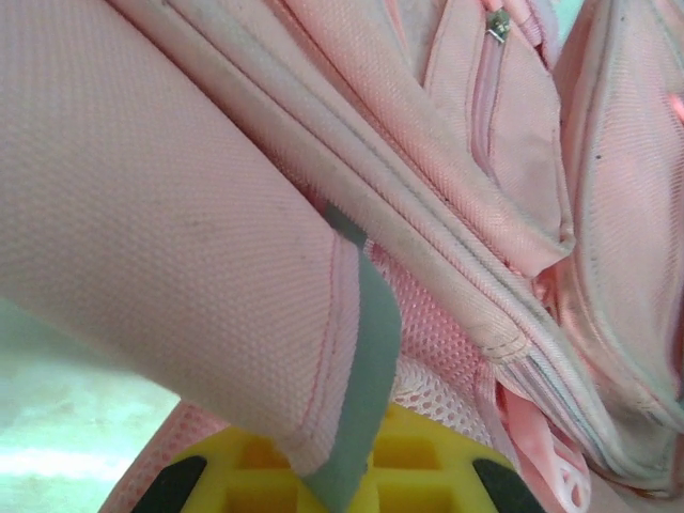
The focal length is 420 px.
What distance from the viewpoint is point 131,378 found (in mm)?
178

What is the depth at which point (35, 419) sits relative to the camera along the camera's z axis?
162mm

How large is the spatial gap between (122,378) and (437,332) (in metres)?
0.14

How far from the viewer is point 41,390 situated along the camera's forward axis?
0.532 feet

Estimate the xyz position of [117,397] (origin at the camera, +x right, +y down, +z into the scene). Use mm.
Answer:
(-92, 58, 176)

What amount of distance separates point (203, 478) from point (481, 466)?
0.133ft

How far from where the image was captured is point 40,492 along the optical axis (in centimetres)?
16.4

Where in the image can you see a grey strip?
(363, 373)

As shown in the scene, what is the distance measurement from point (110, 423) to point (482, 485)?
16.9 cm

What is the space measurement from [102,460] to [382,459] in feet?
0.51

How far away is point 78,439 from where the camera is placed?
17.0 cm

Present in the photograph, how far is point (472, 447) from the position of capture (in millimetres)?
68

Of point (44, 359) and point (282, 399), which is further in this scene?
point (44, 359)

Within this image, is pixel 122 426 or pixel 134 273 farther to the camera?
pixel 122 426

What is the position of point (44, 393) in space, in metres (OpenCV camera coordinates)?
(-0.114, 0.052, 0.163)

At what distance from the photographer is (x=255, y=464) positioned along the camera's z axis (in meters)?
0.07

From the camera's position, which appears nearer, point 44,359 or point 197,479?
point 197,479

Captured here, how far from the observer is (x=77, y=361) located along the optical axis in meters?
0.17
